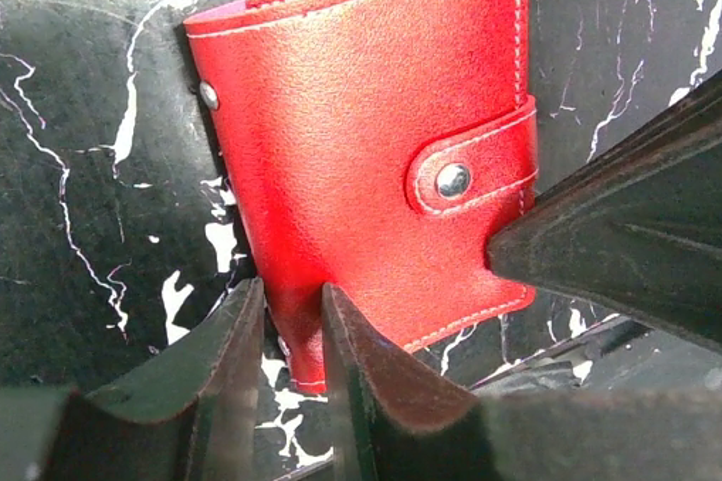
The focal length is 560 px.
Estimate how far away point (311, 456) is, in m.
0.184
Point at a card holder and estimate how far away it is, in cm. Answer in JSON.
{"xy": [369, 98], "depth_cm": 12.5}
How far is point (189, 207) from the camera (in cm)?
13.9
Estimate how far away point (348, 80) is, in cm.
12.1
